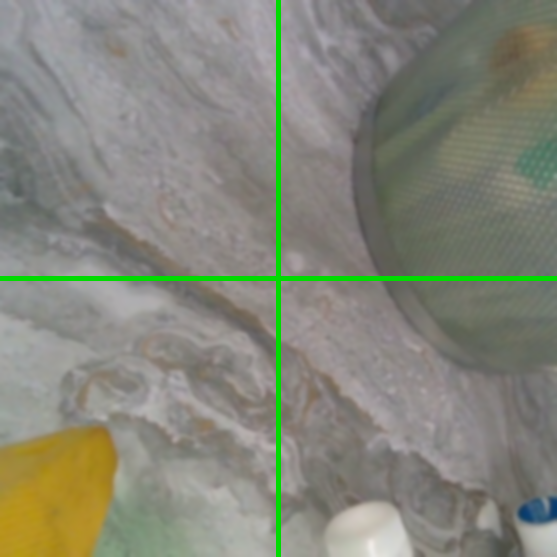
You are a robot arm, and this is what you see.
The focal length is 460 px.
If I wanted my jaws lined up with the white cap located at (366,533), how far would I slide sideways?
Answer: right: 1.0 cm
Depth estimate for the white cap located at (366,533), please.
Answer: approx. 16.6 cm
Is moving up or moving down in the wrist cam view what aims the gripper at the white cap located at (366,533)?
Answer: down
